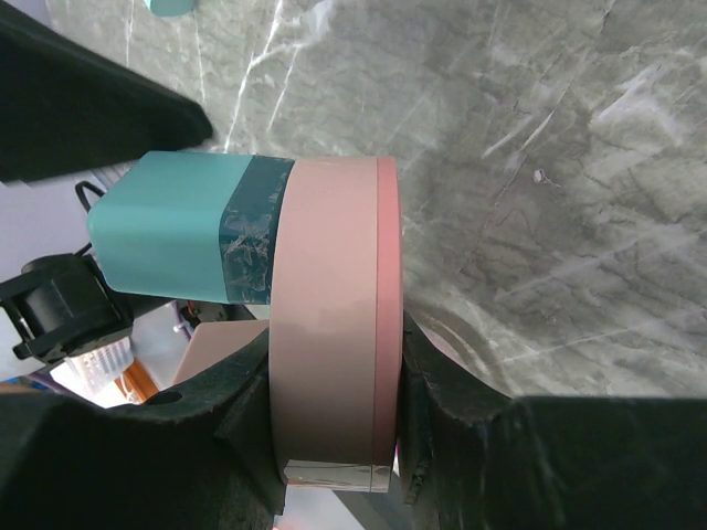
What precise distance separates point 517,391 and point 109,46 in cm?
41.7

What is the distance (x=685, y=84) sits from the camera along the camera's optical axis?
0.12 meters

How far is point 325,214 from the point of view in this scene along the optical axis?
3.91 inches

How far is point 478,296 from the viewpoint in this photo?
19.8cm

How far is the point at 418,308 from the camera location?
9.09 inches

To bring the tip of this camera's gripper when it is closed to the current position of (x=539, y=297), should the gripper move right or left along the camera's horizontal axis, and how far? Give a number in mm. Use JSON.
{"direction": "right", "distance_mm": 78}

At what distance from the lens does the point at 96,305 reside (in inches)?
15.08

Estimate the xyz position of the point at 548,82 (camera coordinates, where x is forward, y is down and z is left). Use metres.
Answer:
(0.141, -0.059, -0.061)

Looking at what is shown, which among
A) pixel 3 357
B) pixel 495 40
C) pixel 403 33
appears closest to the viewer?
pixel 495 40

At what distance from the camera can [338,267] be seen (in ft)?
0.31

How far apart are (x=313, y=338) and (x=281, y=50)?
0.18 meters

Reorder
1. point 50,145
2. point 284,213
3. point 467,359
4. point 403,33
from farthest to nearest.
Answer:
point 467,359 > point 403,33 > point 50,145 > point 284,213

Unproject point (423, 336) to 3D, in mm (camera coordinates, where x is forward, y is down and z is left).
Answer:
(112, 19, -16)

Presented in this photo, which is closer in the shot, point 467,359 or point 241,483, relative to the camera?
point 241,483

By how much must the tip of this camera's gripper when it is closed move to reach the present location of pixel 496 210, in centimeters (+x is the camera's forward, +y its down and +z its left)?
(2.5, -4.0, -5.9)

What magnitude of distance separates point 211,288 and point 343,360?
0.128 feet

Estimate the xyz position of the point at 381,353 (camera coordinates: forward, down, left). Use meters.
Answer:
(0.090, 0.019, -0.004)

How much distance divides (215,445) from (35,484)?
31 mm

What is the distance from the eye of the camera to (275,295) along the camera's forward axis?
9.2 centimetres

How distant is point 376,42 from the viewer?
181mm

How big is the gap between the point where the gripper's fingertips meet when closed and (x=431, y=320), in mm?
90

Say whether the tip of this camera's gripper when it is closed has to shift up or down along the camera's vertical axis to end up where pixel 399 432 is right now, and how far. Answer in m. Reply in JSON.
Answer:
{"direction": "down", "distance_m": 0.025}

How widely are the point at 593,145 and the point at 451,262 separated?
0.08m

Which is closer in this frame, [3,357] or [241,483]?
[241,483]

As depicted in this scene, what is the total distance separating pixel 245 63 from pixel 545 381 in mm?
230

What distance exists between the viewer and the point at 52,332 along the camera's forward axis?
14.05 inches

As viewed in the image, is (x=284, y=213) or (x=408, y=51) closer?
(x=284, y=213)
